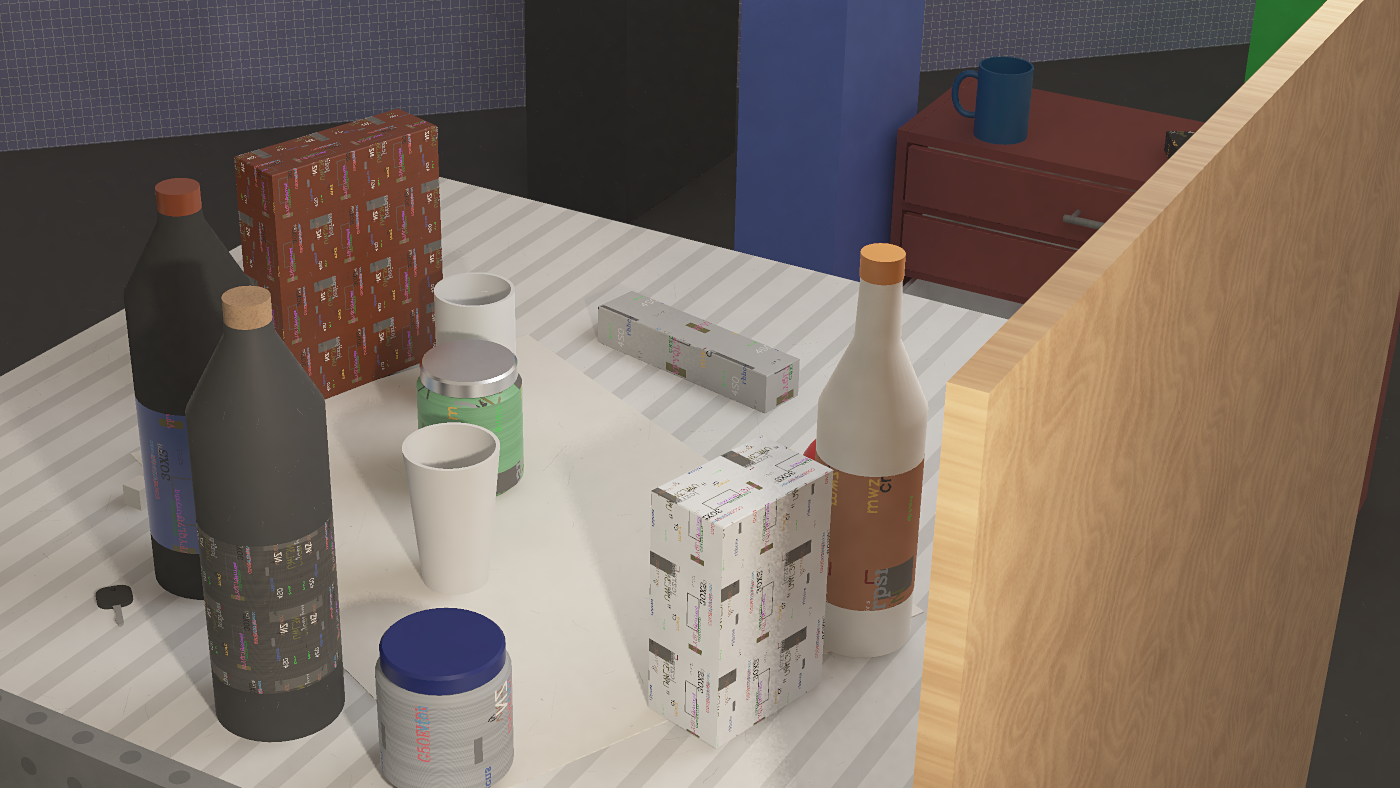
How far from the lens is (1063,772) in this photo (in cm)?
125.7

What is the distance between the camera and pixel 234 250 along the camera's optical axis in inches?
85.58

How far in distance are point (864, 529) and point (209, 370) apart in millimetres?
459

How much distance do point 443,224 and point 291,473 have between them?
2.847 ft

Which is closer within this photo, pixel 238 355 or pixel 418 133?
pixel 238 355

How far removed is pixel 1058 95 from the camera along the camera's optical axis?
3375mm

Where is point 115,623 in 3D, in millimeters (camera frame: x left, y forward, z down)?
(423, 1607, 166)

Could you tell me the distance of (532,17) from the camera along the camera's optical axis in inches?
163.57

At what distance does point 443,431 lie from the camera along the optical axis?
164.5cm

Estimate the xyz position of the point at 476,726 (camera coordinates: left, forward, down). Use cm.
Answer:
(14.2, 141.0, 21.1)

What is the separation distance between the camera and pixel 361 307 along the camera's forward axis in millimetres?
1898

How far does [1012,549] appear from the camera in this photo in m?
1.055

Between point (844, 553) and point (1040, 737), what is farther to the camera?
point (844, 553)

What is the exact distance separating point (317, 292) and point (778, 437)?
40.5 centimetres

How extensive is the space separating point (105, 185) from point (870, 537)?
10.357 feet

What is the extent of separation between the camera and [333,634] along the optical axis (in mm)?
1485

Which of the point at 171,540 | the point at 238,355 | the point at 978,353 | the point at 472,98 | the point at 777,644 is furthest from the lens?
the point at 472,98
